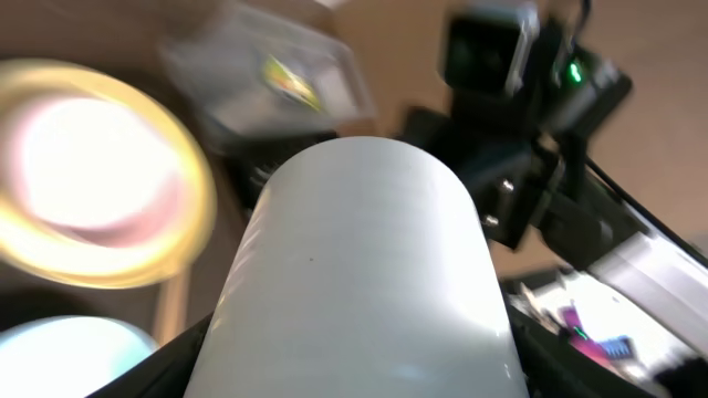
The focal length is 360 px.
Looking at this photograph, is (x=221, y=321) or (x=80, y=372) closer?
(x=221, y=321)

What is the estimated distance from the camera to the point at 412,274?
0.065m

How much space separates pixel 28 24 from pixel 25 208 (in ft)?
0.526

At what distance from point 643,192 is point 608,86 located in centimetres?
66.6

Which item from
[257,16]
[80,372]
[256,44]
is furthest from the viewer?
[256,44]

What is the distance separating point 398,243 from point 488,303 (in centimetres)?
2.2

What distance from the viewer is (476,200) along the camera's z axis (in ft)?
0.595

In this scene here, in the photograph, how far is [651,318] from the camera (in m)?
0.270

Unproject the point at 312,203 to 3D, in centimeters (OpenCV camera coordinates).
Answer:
(-0.9, 0.1, 7.6)

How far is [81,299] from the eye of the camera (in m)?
0.262

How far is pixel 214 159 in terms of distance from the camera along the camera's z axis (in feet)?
1.358

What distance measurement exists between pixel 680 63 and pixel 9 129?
0.989m

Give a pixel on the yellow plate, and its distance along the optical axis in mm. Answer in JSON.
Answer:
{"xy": [194, 188], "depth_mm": 363}

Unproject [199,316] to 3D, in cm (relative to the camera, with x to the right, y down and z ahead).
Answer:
(-15.1, 11.2, 34.2)

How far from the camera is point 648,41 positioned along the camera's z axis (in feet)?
2.274

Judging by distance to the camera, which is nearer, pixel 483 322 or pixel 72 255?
pixel 483 322

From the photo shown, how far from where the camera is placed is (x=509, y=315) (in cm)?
8.5

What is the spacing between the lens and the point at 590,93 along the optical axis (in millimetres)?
227
